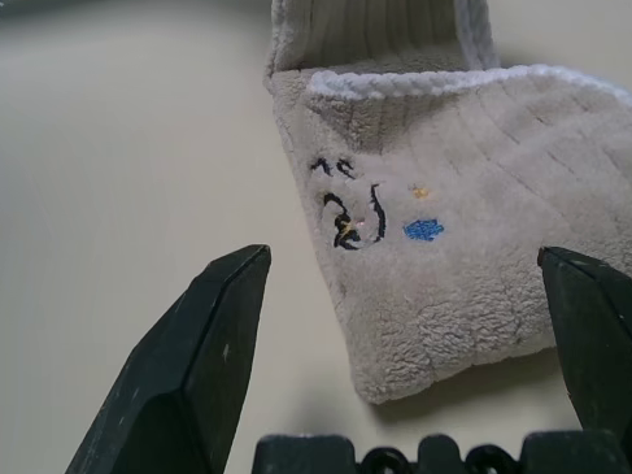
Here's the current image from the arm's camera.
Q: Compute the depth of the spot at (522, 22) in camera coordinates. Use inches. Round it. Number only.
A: 13
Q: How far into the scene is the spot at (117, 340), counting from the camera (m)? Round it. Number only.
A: 0.17
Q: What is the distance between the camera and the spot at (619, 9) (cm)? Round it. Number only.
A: 35
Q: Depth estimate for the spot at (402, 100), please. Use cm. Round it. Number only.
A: 20
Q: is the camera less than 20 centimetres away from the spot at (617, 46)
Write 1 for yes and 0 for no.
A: 0
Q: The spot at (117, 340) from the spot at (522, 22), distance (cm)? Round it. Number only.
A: 32
